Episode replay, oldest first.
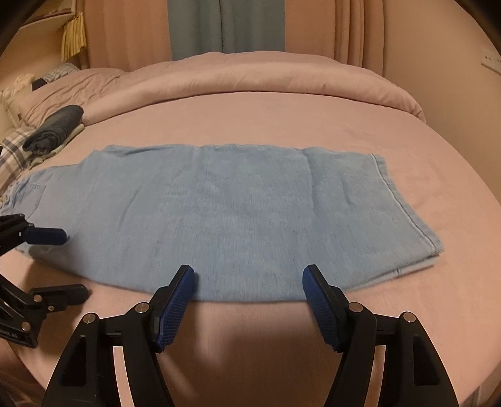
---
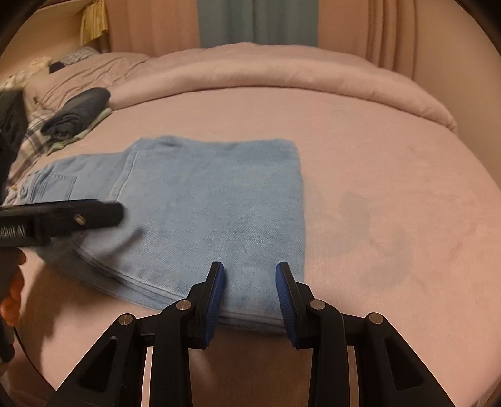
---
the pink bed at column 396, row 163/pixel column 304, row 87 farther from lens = pixel column 304, row 87
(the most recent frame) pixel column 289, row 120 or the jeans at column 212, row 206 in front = the jeans at column 212, row 206
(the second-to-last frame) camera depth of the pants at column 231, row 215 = 14.0 cm
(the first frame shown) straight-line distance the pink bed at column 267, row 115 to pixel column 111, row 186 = 23.5 cm
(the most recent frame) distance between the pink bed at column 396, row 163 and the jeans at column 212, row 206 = 21.0 cm
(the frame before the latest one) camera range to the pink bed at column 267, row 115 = 28.5 cm
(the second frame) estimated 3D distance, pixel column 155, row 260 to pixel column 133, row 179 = 10.7 cm
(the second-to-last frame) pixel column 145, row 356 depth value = 4.1 cm
